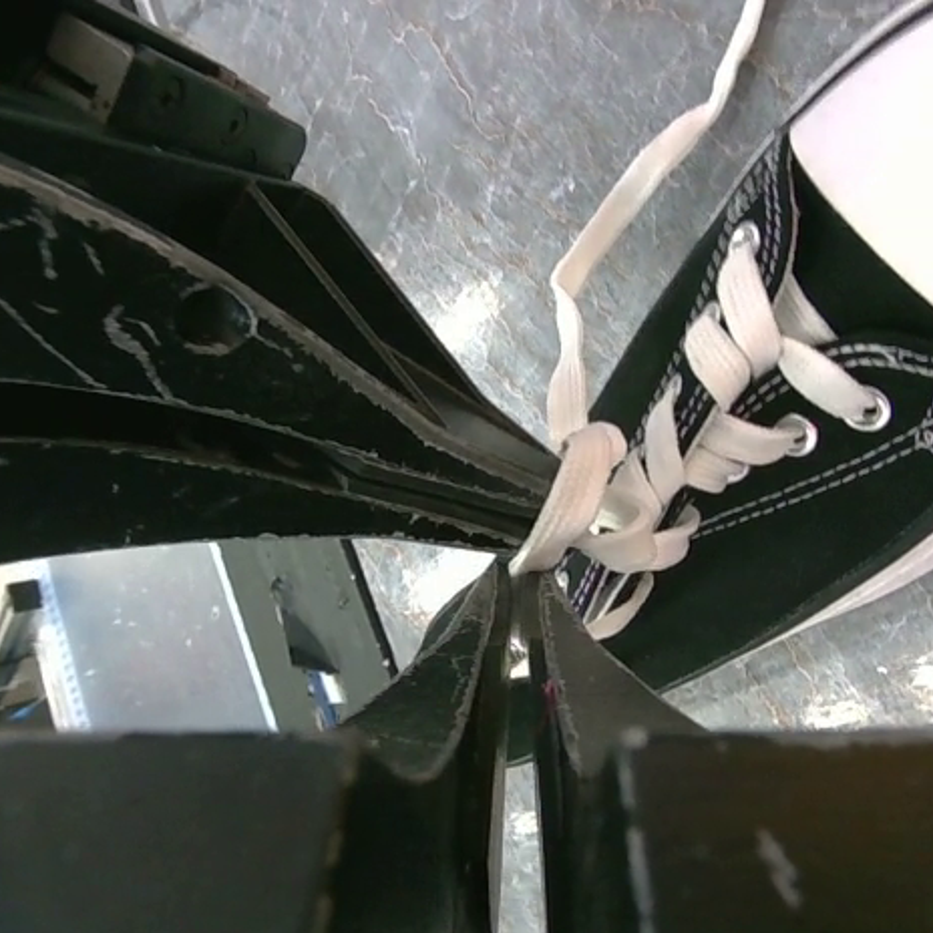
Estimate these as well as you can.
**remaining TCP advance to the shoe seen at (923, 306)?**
3.3 centimeters

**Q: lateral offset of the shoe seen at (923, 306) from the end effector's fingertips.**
Right 7.2 centimeters

